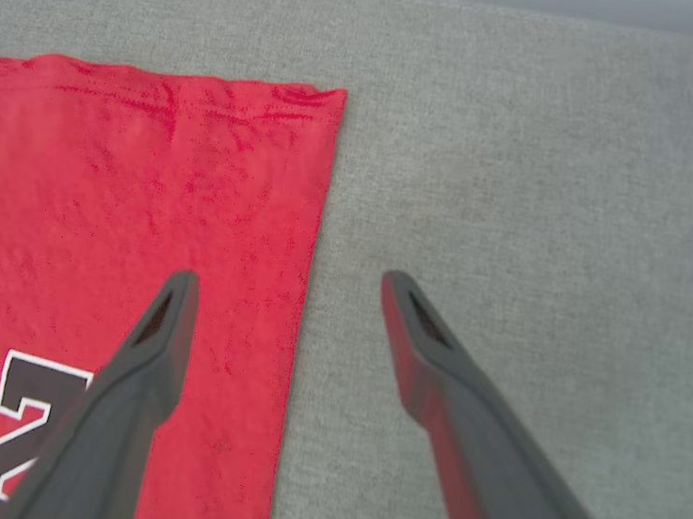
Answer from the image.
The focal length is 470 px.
**What is the distance between the camera and point (x=361, y=179)? No need to be exact. Tell me briefly.**
From the lens, point (x=361, y=179) is about 9 inches away.

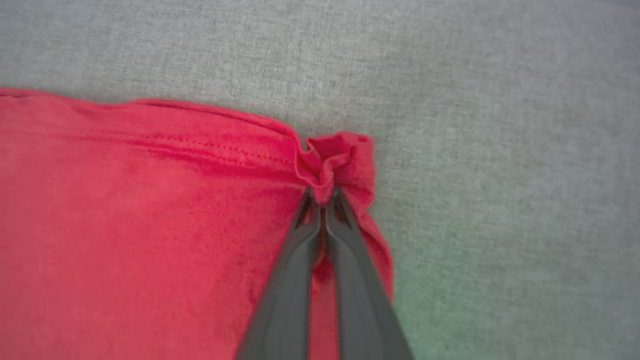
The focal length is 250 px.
**What is the distance between the camera and point (x=492, y=78)? No need to be exact. Tell me briefly.**
From the lens, point (x=492, y=78) is about 5 inches away.

